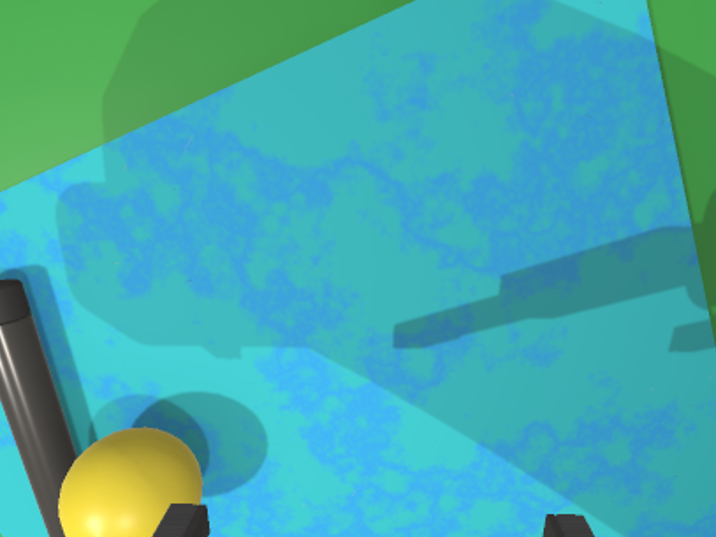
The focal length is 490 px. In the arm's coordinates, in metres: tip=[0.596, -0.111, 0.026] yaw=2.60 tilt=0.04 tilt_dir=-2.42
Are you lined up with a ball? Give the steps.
Ball: pixel (125, 492)
Where the gripper would land: (374, 384)
Offset right in the image ≈ -0.084 m
Offset up in the image ≈ -0.020 m
Image right, in the arm's axes = (cos(yaw), sin(yaw)) = (cos(2.60), sin(2.60)) = (-0.857, 0.516)
Image up, in the arm's axes = (-sin(yaw), cos(yaw)) = (-0.516, -0.857)
Move = offset right × image right + offset up × image up = -0.084 × (-0.857, 0.516) + (-0.020) × (-0.516, -0.857) = (0.082, -0.026) m
Target = tip + move = (0.596, -0.111) + (0.082, -0.026) = (0.678, -0.137) m
Length of the move = √(0.082² + (-0.026)²) = 0.086 m
Lined up (within 0.02 m)? 0.086 ≥ 0.02, so no
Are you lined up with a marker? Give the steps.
Marker: pixel (27, 398)
Where the gripper would land: (374, 384)
Offset right in the image ≈ -0.131 m
Offset up in the image ≈ -0.001 m
Image right, in the arm's axes = (cos(yaw), sin(yaw)) = (cos(2.60), sin(2.60)) = (-0.857, 0.516)
Image up, in the arm's axes = (-sin(yaw), cos(yaw)) = (-0.516, -0.857)
Move = offset right × image right + offset up × image up = -0.131 × (-0.857, 0.516) + (-0.001) × (-0.516, -0.857) = (0.113, -0.067) m
Target = tip + move = (0.596, -0.111) + (0.113, -0.067) = (0.709, -0.178) m
Length of the move = √(0.113² + (-0.067)²) = 0.131 m
Lined up (within 0.02 m)? 0.131 ≥ 0.02, so no
